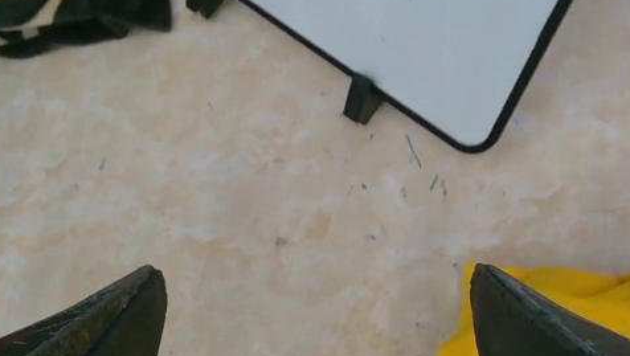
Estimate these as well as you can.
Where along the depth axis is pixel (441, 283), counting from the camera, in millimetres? It's roughly 333 millimetres from the lens.
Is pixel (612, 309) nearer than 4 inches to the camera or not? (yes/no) no
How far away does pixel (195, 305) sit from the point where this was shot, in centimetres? Looks like 36.8 centimetres.
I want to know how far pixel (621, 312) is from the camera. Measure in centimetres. Approximately 24.1 centimetres.
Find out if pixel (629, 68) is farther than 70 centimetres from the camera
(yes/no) no
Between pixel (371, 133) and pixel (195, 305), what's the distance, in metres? Straight line: 0.160 metres.
